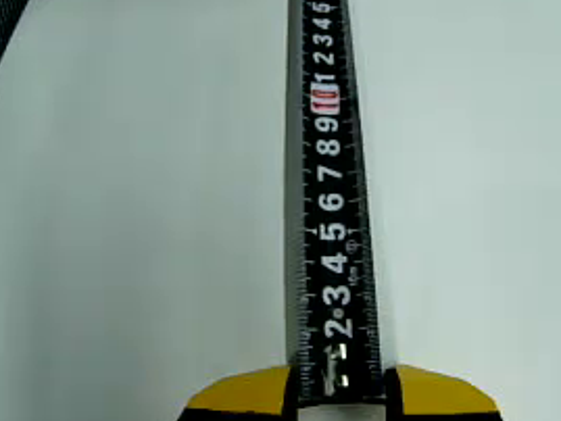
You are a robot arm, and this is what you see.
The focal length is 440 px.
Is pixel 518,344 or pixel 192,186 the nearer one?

pixel 518,344

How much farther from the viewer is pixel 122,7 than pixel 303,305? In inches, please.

2.8

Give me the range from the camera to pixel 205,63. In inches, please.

6.9

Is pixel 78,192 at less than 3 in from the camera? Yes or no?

no

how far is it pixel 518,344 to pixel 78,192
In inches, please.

6.6

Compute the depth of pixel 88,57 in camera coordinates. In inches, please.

7.4

